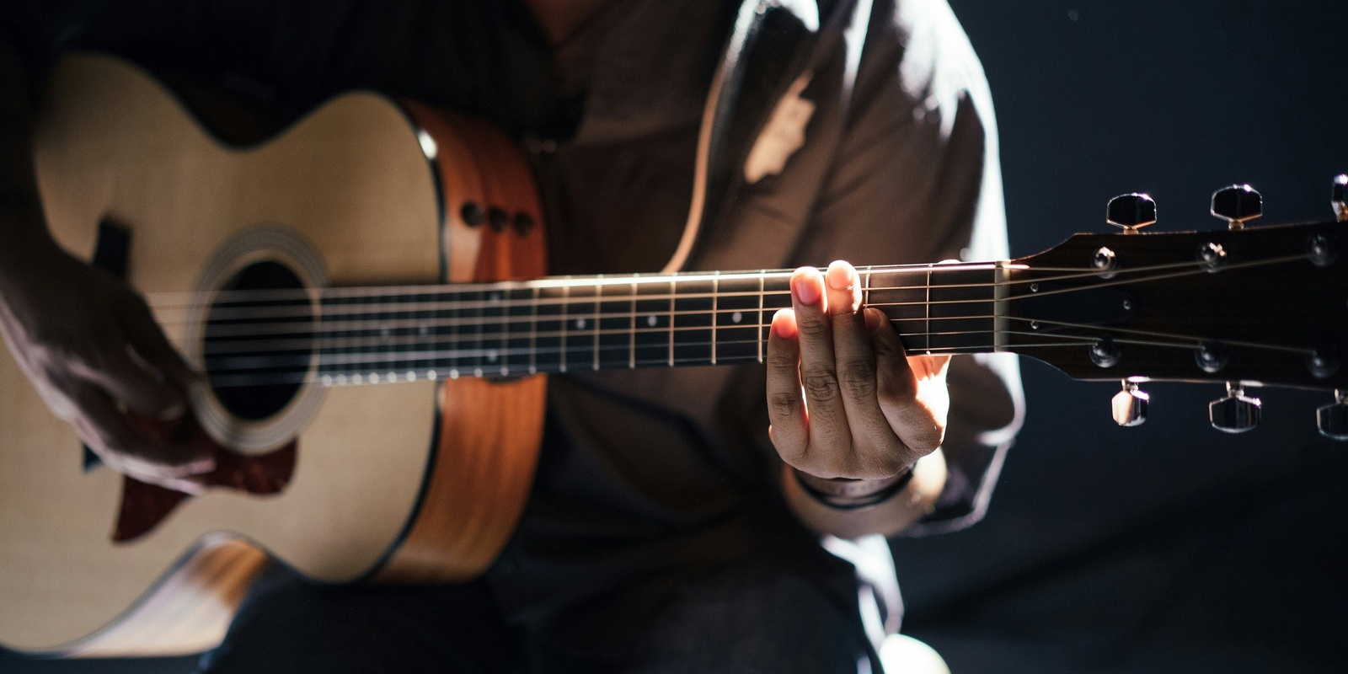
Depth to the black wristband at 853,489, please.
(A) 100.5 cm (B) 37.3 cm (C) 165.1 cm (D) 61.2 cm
D

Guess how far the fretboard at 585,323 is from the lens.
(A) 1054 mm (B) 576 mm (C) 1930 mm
B

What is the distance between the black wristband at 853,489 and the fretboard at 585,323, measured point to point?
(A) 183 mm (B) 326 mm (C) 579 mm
A

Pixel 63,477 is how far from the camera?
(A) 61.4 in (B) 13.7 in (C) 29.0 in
C

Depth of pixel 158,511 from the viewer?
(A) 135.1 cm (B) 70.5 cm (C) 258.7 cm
B

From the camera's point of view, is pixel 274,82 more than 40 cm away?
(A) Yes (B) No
A

